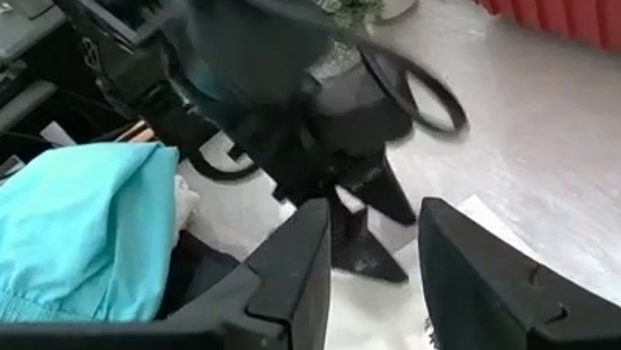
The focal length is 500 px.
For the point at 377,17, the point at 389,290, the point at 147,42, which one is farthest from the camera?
the point at 377,17

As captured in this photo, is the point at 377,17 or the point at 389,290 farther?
the point at 377,17

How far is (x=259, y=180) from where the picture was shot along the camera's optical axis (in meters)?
0.53

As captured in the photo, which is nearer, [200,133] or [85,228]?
[85,228]

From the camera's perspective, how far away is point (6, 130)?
853 mm

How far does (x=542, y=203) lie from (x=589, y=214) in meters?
0.03

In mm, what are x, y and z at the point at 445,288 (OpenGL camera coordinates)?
(23, -20, -88)

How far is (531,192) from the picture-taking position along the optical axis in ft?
1.24

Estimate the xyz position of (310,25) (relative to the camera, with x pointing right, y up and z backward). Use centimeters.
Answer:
(0.0, 7.1, -23.4)

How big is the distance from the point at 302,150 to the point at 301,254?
22.8cm

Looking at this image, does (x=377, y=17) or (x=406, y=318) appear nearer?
(x=406, y=318)

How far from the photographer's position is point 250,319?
2.35 inches

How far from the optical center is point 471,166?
0.42 meters

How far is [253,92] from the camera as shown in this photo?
229 mm

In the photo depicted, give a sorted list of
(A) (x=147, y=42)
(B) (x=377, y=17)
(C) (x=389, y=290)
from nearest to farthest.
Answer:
(A) (x=147, y=42) < (C) (x=389, y=290) < (B) (x=377, y=17)

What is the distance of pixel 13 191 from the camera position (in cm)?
44.8

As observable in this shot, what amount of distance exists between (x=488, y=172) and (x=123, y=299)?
302mm

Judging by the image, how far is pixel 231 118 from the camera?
0.29m

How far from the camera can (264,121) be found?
0.958 feet

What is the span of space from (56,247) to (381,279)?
0.25 meters

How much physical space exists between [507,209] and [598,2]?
19.1cm

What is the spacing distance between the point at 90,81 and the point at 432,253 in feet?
3.19

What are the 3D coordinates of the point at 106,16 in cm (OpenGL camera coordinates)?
(-11.1, 8.6, -27.0)
